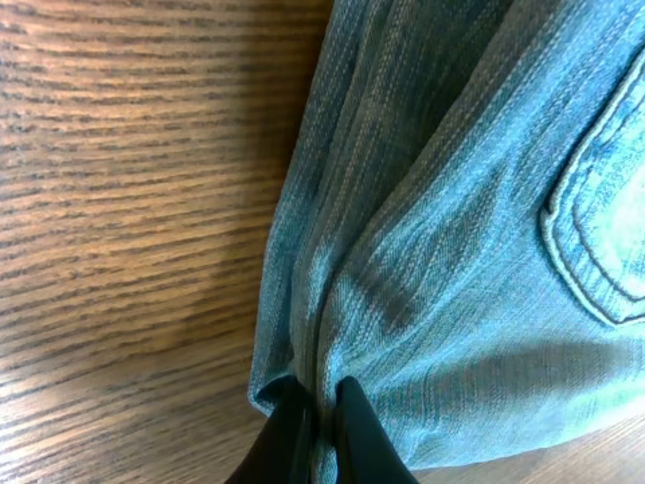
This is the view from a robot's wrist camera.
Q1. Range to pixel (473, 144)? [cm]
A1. 8.7

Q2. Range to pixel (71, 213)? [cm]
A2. 7.0

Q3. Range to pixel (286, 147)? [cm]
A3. 8.3

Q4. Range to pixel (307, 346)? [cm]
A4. 8.9

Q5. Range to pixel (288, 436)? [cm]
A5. 6.7

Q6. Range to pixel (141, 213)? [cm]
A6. 7.5

